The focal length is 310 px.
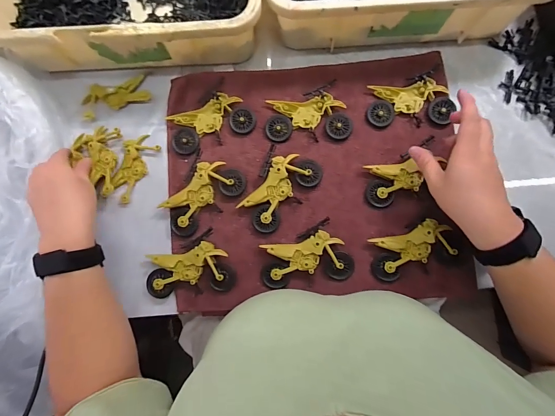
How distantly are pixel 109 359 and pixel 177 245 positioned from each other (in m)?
0.154

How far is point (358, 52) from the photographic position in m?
0.451

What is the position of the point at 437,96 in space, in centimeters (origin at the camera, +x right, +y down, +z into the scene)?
(22.2, -15.5, 42.4)

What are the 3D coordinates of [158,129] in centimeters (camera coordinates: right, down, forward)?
(-17.4, -11.5, 44.5)

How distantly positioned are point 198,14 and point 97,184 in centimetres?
28.8

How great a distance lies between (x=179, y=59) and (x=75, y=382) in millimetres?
421

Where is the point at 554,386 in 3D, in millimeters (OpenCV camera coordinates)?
(260, 168, 287)

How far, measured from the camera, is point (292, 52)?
0.455m

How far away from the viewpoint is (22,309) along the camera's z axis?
389mm

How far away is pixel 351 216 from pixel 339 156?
0.086 meters

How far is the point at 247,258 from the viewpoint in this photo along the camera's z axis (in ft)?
1.349

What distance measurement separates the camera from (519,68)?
0.438 meters

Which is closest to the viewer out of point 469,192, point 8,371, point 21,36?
point 469,192

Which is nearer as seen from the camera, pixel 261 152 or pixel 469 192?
pixel 469 192

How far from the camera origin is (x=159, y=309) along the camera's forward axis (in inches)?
16.13

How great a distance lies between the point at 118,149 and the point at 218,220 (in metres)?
0.183

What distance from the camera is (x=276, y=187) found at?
1.337 ft

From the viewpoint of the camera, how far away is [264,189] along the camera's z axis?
408 millimetres

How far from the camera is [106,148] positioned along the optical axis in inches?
16.65

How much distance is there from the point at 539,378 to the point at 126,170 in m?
0.536

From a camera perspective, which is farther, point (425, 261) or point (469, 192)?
point (425, 261)

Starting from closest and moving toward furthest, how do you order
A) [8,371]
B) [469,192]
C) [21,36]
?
[469,192] < [21,36] < [8,371]

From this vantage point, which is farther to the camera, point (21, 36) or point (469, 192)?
point (21, 36)
